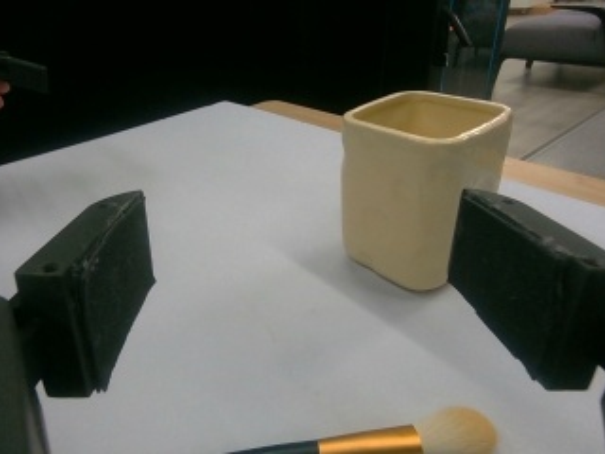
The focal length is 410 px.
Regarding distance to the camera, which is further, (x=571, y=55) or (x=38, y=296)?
(x=571, y=55)

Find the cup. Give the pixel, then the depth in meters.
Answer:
(420, 184), 0.233 meters

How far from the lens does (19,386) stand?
51 mm

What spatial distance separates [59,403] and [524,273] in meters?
0.245

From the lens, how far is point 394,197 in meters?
0.249

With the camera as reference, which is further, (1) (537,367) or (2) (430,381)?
(2) (430,381)

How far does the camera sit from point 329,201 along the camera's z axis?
1.306ft

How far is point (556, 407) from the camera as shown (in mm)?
206

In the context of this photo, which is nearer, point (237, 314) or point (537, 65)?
point (237, 314)

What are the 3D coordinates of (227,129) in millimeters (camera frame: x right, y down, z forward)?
(-112, -144, 602)

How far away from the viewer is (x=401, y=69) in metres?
1.496

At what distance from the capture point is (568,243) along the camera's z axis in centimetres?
6.8

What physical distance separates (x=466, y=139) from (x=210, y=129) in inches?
17.94

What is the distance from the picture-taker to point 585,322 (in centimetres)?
6.5

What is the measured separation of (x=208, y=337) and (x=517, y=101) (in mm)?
2988

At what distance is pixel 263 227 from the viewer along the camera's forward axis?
0.365m

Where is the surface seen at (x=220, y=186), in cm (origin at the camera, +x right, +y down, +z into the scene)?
(-9.1, -4.4, 44.3)

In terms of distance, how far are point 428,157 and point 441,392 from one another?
0.122 m
